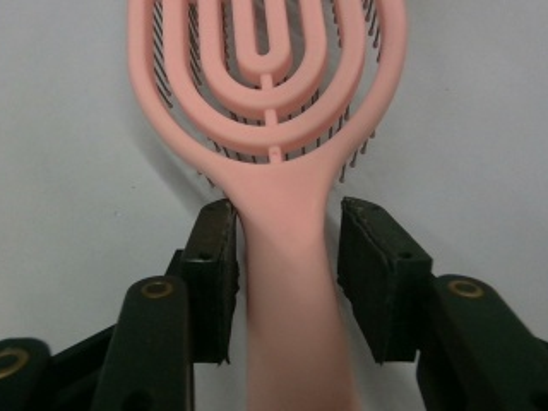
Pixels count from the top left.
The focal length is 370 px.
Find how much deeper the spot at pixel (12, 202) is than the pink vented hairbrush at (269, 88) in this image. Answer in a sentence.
The distance from the camera to the spot at pixel (12, 202) exceeds that to the pink vented hairbrush at (269, 88) by 2.7 cm.

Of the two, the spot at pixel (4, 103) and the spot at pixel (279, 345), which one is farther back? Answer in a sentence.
Looking at the spot at pixel (4, 103) and the spot at pixel (279, 345), the one further back is the spot at pixel (4, 103).

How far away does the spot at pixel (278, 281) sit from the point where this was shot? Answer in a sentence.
Along the camera's viewing axis, the spot at pixel (278, 281) is 8.1 cm out.

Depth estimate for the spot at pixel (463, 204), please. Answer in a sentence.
The spot at pixel (463, 204) appears at a camera distance of 12.0 cm.

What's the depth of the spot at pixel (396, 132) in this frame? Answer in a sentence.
The distance from the camera to the spot at pixel (396, 132) comes out to 12.8 cm.

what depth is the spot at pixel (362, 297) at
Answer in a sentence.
From where the picture was taken, the spot at pixel (362, 297) is about 8.0 cm away.

